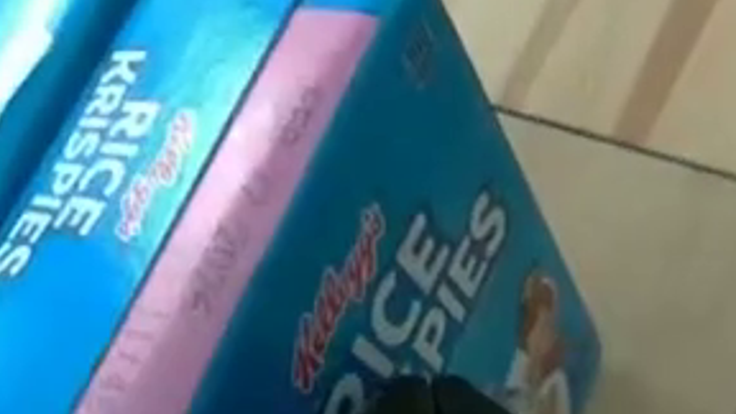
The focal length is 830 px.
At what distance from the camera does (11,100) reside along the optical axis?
0.107 metres

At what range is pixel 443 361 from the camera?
4.57 inches

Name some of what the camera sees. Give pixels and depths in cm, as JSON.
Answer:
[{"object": "blue boxes", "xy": [177, 213], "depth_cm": 8.9}]

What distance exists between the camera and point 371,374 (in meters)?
0.101

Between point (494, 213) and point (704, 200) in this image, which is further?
point (704, 200)

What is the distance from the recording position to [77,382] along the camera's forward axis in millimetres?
82

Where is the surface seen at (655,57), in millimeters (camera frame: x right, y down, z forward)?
(95, -49, 278)

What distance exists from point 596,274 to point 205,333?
0.138m

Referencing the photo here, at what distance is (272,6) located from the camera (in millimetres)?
100

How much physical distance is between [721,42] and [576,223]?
10.6cm

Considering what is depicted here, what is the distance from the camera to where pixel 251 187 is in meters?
0.087

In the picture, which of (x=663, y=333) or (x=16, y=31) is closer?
(x=16, y=31)

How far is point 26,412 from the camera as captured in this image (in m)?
0.083

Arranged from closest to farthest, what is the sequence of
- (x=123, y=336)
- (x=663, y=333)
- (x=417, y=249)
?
(x=123, y=336)
(x=417, y=249)
(x=663, y=333)

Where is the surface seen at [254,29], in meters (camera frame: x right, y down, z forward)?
(-0.013, -0.021, 0.099)

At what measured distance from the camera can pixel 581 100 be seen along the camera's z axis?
0.279 metres

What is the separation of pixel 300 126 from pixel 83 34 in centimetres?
3.8

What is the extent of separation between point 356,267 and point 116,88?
0.124 feet
